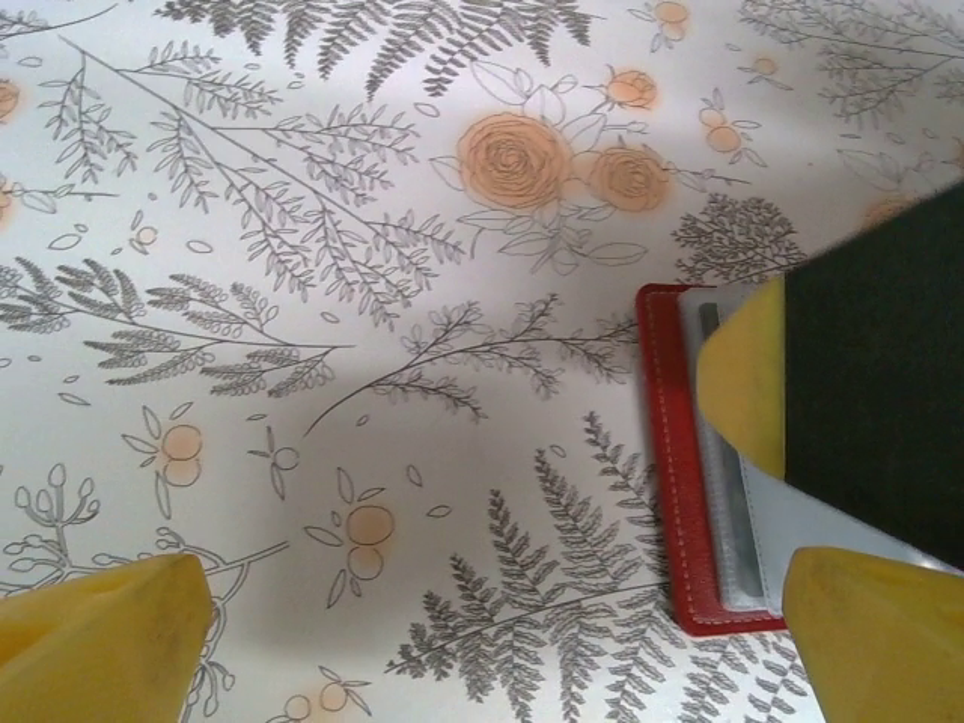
Prompt: In this wrist-cam shot, is the red card holder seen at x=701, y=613 right of the fingers? Write 1 for yes and 0 for no.
Response: 1

Prompt: How far left/right must the TCP travel to sit in line with the wallet? Report lengths in inches.
Response: About 2.7 in to the right, I think.

Prompt: Please estimate how far the wallet lies ahead of the gripper tips along its pointing axis. Report lengths in inches.
Response: The wallet: 2.3 in.

Prompt: Need depth of the red card holder from the camera. Report lengths in inches.
Response: Estimated at 6.2 in.

Prompt: up or down, gripper frame, gripper line to the red card holder, how far
Report lengths in inches.
Response: Looks like 2.3 in down.

